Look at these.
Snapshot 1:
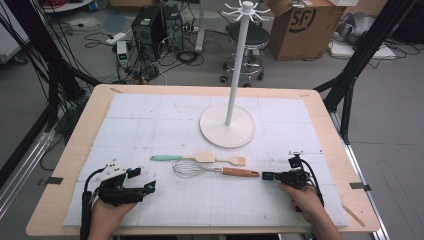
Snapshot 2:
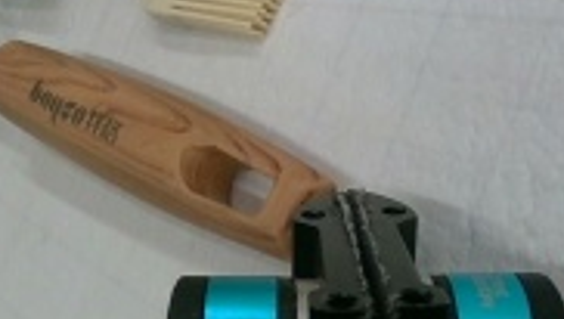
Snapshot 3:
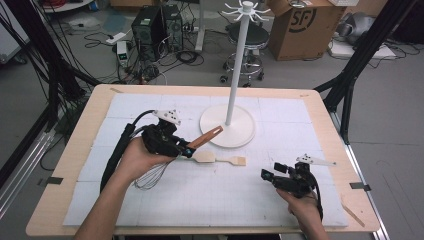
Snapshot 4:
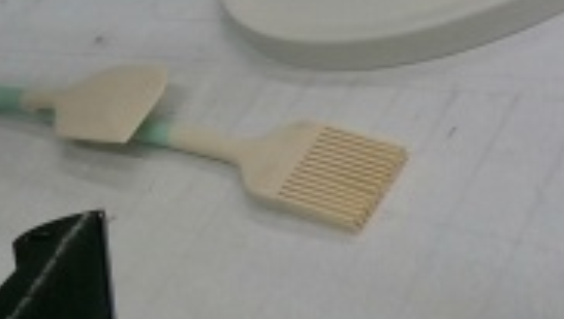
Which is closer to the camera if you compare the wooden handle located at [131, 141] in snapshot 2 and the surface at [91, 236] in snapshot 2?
The wooden handle located at [131, 141] in snapshot 2.
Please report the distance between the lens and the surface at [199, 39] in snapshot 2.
0.162 m.
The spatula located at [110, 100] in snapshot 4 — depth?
0.273 m.
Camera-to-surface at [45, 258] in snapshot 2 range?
0.179 m.
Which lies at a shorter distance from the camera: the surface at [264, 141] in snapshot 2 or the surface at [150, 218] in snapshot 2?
The surface at [264, 141] in snapshot 2.
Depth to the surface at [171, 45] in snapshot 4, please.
0.315 m.
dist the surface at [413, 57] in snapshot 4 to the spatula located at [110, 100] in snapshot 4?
0.123 m.
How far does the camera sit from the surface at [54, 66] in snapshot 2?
0.162 m.
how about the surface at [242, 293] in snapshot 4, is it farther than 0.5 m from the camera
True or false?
False.
